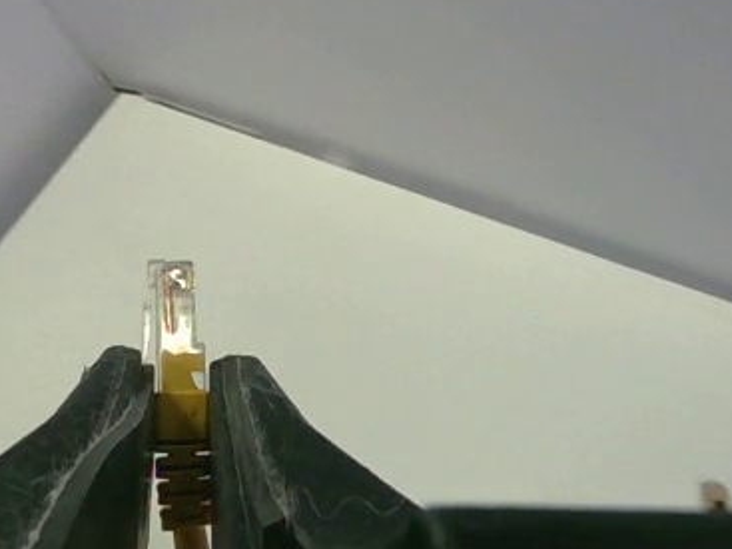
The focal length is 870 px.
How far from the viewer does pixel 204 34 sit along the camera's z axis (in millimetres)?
700

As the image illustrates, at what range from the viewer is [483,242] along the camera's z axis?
2.197 ft

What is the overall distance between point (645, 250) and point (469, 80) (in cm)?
16.5

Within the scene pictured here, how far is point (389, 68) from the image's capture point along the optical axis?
59.2 cm

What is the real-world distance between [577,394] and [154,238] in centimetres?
38.8

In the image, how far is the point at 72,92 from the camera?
888 millimetres

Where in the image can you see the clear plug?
[172, 306]

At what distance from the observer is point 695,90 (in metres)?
0.46

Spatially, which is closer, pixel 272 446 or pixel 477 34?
pixel 272 446

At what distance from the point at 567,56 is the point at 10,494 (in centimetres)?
45.9

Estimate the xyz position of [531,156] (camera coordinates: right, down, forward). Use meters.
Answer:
(0.104, -0.077, 0.594)

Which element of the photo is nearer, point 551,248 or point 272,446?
point 272,446

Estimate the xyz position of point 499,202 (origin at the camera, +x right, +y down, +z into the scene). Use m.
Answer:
(0.094, -0.053, 0.665)

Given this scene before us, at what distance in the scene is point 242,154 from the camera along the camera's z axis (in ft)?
2.62

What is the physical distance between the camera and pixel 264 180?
2.530 feet

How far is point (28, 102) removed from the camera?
2.783 ft

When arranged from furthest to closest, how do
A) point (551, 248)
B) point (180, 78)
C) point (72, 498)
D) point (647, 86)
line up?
point (180, 78) → point (551, 248) → point (647, 86) → point (72, 498)

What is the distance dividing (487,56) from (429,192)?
0.20 m
